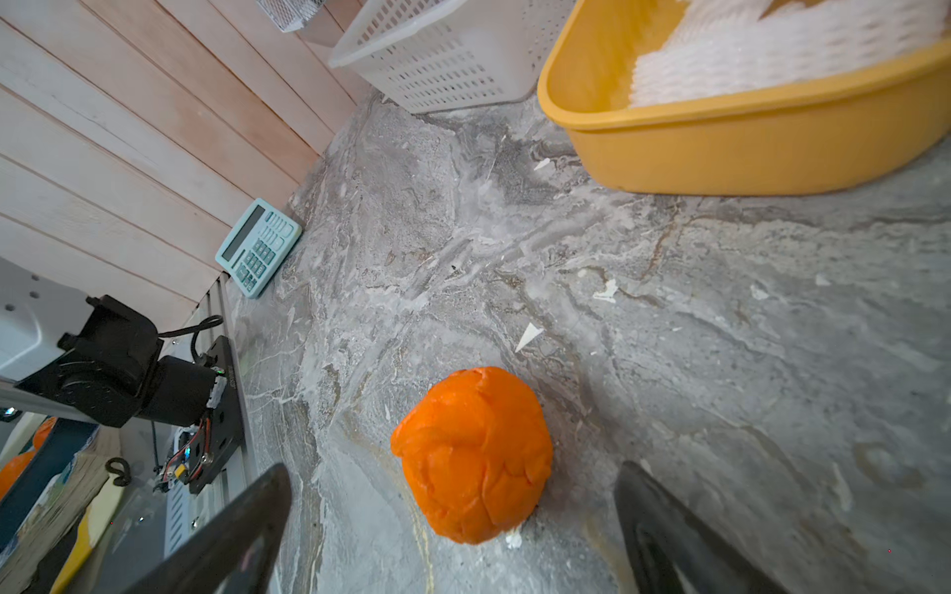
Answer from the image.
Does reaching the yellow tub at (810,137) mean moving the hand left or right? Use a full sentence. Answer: Measured against the claw, the yellow tub lies right.
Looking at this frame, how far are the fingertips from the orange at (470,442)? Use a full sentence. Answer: The gap between the jaw tips and the orange at (470,442) is about 0.026 m.
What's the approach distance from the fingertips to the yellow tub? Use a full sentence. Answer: Looking down the gripper's axis, the fingertips are behind the yellow tub by 0.068 m.
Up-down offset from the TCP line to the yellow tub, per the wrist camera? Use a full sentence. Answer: In the tool frame, the yellow tub's up/down displacement from the approach line is 0.081 m up.
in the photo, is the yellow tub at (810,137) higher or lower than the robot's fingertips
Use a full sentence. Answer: The yellow tub at (810,137) is higher in the photo.
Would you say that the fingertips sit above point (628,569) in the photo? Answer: Yes.
